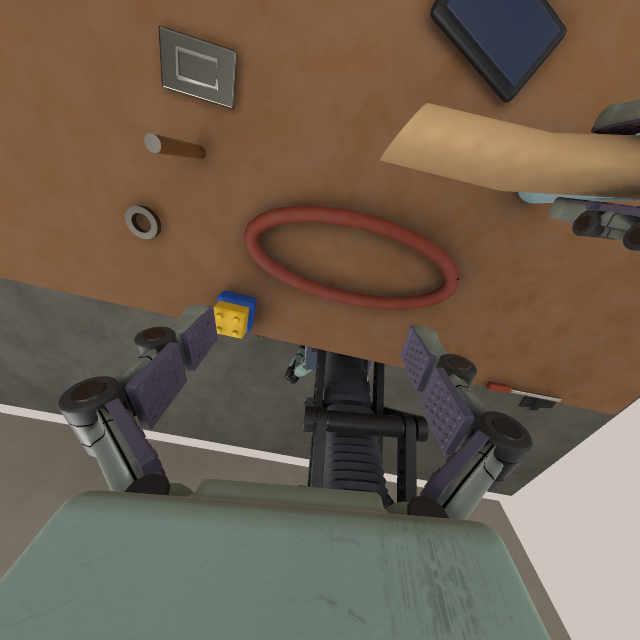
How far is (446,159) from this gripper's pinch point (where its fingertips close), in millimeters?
127

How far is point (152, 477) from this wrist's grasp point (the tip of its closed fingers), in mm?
99

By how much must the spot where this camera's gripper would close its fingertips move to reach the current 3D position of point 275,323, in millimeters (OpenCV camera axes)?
(-77, 0, 315)

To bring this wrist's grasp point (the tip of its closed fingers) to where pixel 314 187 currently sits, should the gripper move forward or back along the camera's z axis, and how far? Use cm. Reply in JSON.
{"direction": "forward", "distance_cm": 20.1}

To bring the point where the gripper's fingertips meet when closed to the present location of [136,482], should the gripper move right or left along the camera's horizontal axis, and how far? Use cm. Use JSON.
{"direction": "left", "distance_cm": 3.0}

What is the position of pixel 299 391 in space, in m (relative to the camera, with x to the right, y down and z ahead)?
(-0.138, 0.480, 1.659)

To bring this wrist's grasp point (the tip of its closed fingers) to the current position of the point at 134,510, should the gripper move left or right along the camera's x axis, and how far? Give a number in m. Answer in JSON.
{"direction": "left", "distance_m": 0.026}

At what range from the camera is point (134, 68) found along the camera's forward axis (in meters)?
0.286

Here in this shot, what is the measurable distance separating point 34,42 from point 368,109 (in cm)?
38.5

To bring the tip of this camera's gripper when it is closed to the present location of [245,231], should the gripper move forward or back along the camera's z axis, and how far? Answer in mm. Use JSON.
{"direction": "forward", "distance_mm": 217}

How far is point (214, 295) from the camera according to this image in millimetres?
430

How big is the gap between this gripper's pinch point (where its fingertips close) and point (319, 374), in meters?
0.634

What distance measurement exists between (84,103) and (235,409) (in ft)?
5.758

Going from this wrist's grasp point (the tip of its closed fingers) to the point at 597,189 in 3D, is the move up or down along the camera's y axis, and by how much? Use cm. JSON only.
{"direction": "up", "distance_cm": 8.2}

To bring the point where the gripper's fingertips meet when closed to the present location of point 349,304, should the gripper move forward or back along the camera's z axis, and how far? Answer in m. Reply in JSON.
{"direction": "forward", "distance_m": 0.270}

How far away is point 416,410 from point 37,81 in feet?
6.439

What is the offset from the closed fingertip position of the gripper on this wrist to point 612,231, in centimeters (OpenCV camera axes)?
(17.1, -5.7, 0.1)

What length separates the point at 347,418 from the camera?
20.19 inches

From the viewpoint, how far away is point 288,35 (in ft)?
0.881

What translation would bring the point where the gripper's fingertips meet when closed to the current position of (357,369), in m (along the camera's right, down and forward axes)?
(0.134, 0.164, 0.710)
